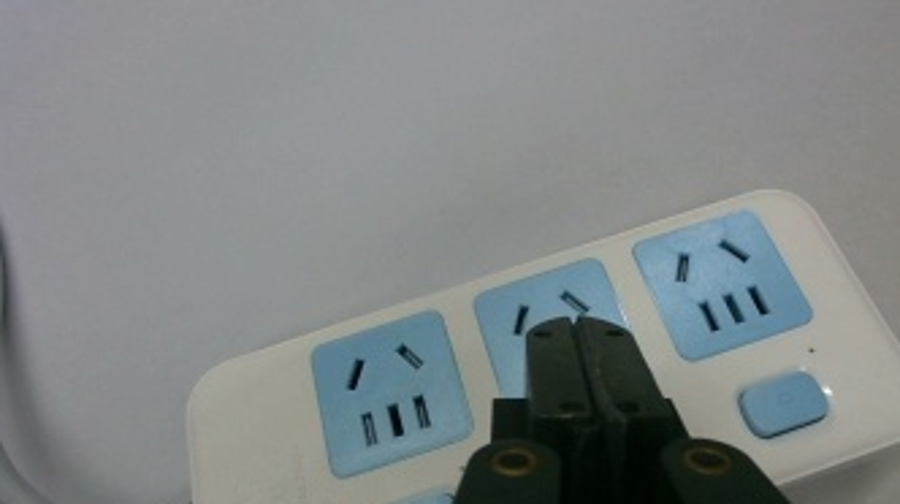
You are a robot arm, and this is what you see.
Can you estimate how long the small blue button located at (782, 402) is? ~1.8 centimeters.
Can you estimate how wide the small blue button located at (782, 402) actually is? ~1.1 centimeters.
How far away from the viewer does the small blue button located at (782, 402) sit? ~13.0 centimeters.
